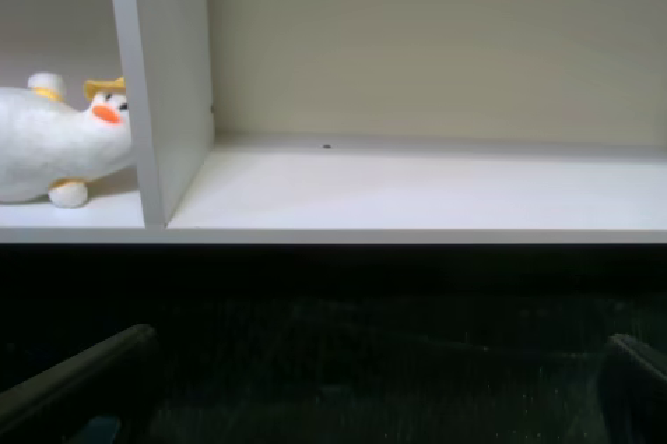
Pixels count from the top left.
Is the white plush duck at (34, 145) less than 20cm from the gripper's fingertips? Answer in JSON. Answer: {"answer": false}
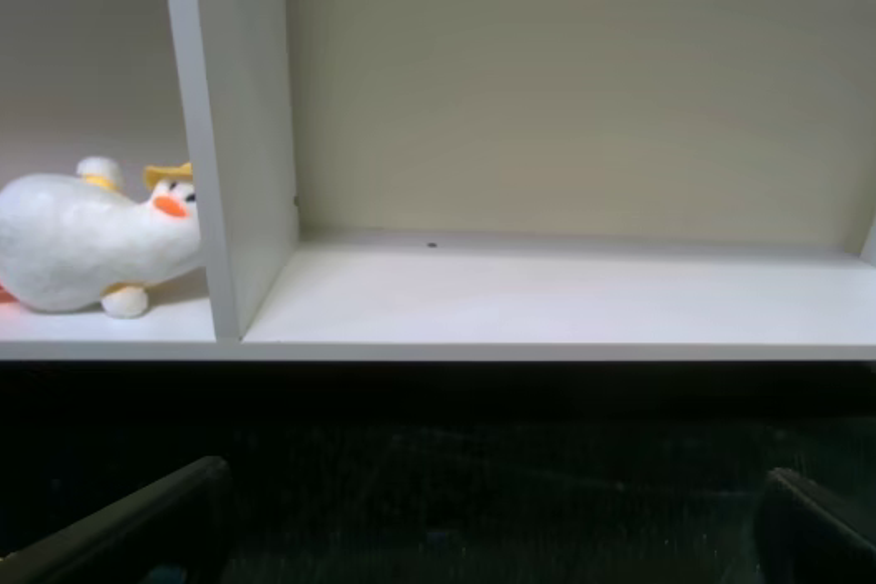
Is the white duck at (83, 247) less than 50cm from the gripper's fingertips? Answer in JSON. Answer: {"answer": true}
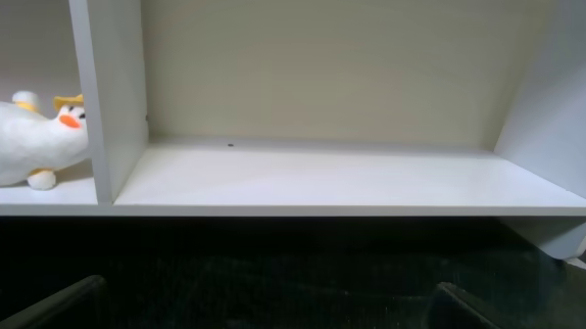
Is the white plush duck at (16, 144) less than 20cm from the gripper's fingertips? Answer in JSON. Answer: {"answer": false}
